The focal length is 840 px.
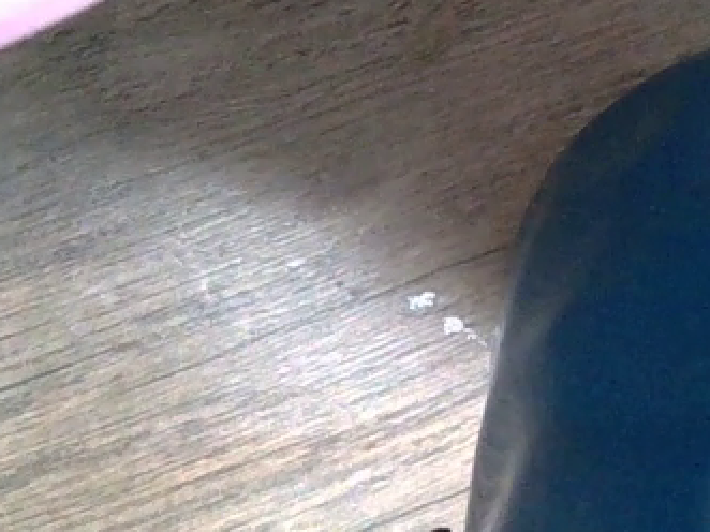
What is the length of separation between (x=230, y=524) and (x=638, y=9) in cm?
11.2

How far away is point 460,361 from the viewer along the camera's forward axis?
5.75 inches

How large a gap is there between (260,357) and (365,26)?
0.06 meters

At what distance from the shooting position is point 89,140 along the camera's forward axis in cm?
11.4

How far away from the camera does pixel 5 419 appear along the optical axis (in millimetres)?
135

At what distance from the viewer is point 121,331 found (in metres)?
0.13

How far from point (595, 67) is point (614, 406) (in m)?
0.06

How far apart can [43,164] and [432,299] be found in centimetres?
6.0

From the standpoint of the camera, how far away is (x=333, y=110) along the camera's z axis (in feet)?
0.39

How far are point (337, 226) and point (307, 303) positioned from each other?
14 mm

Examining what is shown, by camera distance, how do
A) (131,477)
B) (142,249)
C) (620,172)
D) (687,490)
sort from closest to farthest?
(687,490), (620,172), (142,249), (131,477)

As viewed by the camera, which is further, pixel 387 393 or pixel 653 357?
pixel 387 393

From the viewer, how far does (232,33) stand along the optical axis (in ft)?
0.36

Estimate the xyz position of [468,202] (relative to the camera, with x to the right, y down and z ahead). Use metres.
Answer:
(0.018, -0.010, 0.129)

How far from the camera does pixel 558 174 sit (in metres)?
0.12

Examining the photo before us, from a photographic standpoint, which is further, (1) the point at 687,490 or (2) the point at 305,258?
(2) the point at 305,258

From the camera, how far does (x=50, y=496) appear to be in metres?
0.14

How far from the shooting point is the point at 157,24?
0.354 feet

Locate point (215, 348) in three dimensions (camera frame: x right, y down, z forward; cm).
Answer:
(-2.1, 1.3, 13.5)

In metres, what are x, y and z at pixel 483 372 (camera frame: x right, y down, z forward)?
(0.023, 0.019, 0.149)

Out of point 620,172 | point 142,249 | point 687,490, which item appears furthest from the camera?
point 142,249

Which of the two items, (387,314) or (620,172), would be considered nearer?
(620,172)

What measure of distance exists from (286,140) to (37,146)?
0.03 meters
